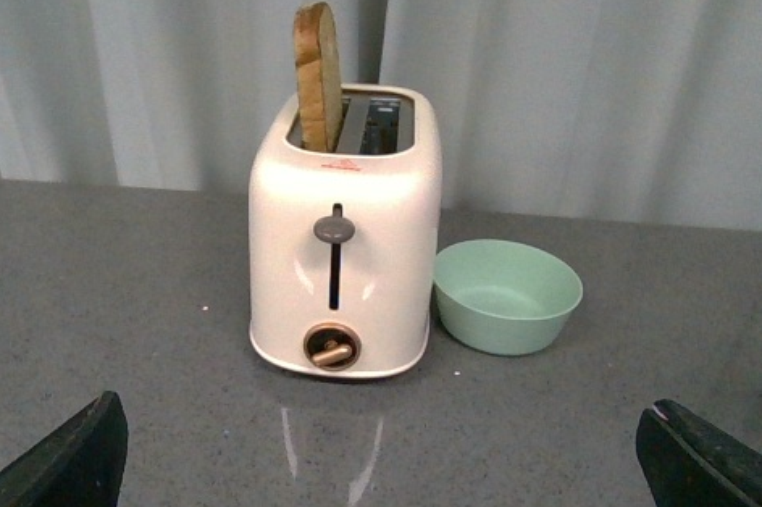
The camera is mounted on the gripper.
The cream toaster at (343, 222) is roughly 11.9 centimeters across.
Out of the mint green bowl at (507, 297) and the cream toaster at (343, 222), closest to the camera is the cream toaster.
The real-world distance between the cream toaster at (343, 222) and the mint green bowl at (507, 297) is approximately 24.9 centimeters.
